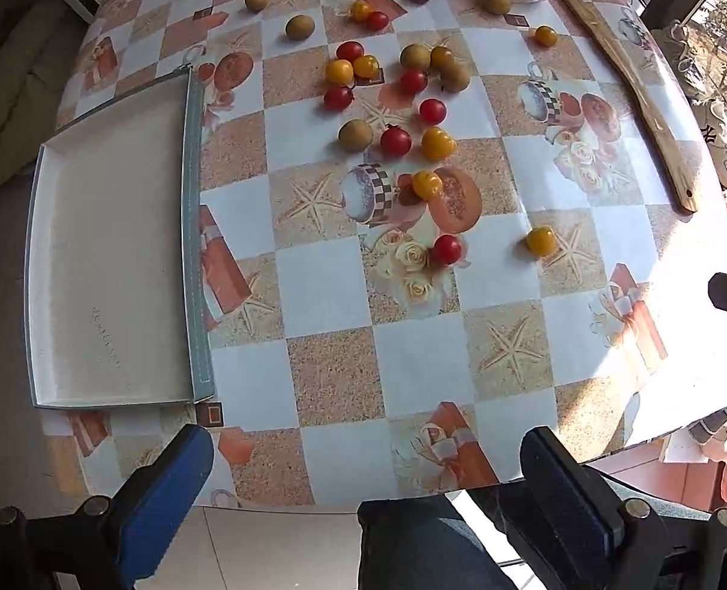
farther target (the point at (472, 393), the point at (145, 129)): point at (145, 129)
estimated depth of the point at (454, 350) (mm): 255
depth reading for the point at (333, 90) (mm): 266
